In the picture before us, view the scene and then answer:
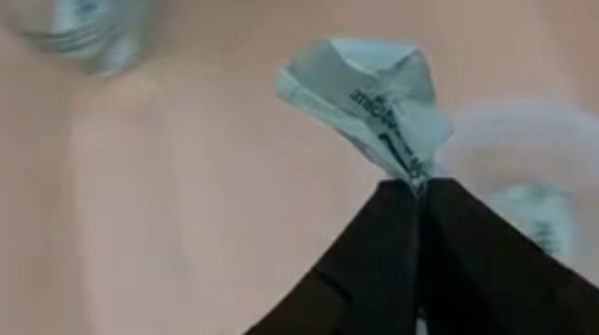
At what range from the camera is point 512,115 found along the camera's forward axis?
0.267m

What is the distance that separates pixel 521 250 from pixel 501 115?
19.8 centimetres

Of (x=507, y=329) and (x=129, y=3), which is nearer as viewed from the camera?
(x=507, y=329)

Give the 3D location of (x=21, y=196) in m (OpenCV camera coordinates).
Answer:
(-0.131, 0.013, 0.359)

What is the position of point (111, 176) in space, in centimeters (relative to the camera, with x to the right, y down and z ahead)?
(-8.8, 0.3, 35.2)

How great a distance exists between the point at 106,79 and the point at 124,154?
0.042 meters

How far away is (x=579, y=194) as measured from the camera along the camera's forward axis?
287 millimetres

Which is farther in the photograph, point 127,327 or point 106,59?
point 106,59

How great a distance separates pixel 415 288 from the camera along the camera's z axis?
0.072m

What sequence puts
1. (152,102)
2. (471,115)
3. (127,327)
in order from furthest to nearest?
(152,102)
(127,327)
(471,115)

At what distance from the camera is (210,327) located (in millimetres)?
321

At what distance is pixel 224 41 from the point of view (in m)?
0.359

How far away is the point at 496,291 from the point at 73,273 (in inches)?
11.69

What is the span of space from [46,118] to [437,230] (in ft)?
1.035

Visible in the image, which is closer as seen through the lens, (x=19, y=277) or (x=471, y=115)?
(x=471, y=115)

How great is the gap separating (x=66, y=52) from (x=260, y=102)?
99 millimetres

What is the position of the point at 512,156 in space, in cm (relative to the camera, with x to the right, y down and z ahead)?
(8.5, -0.5, 28.7)

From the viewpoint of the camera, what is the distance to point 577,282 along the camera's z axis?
0.072 metres

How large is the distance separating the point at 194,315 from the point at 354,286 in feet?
0.855

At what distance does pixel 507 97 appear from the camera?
32.0 cm

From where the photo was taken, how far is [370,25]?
13.57 inches

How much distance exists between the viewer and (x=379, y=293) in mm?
71

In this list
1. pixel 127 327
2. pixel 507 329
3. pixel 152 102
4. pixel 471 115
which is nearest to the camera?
pixel 507 329
